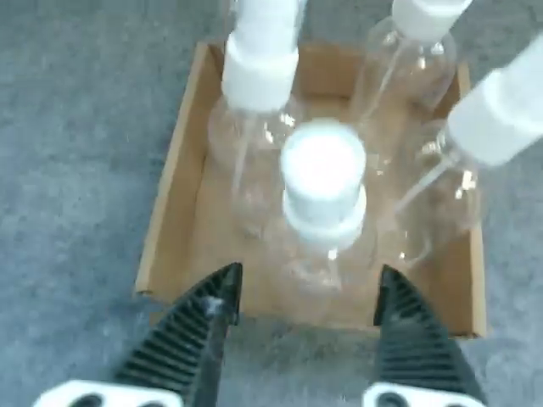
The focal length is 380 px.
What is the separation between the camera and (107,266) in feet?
0.712

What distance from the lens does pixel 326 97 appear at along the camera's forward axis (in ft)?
0.829

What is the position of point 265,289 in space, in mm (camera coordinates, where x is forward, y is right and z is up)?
(208, -8, -47)

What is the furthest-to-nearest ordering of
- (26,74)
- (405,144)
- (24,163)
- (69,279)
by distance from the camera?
(26,74)
(24,163)
(69,279)
(405,144)

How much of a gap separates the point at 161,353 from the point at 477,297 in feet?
0.445

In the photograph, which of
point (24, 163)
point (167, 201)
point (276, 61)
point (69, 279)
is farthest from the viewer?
point (24, 163)

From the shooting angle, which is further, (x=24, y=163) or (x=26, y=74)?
(x=26, y=74)

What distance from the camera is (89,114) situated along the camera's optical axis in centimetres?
25.7

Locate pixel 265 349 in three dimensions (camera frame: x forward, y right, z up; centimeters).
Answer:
(19.8, -0.8, -7.5)

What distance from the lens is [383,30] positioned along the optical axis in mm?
155

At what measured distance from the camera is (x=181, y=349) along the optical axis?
0.090 meters

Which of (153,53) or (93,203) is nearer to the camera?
(93,203)

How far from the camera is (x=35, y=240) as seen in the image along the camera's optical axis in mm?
224

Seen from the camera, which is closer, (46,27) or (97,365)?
(97,365)

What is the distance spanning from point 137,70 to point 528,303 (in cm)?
28.1

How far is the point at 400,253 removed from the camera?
0.213m

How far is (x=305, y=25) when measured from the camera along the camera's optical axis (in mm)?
278

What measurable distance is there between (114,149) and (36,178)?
0.165ft

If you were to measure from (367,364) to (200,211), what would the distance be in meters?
0.124

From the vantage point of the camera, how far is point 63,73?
0.271 meters

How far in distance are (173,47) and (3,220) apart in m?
0.158

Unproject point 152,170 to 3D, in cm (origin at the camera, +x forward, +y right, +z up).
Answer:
(23.9, -8.0, 2.1)
